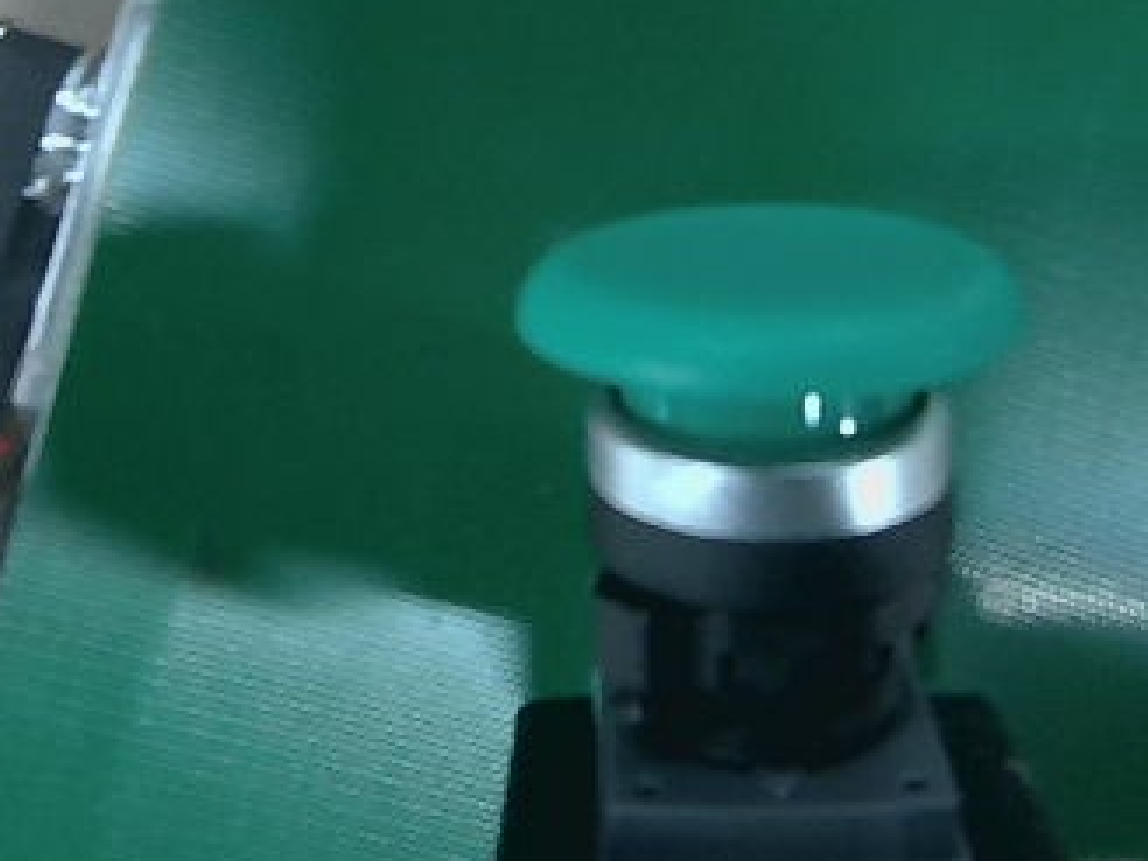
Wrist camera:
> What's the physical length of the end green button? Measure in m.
0.04 m
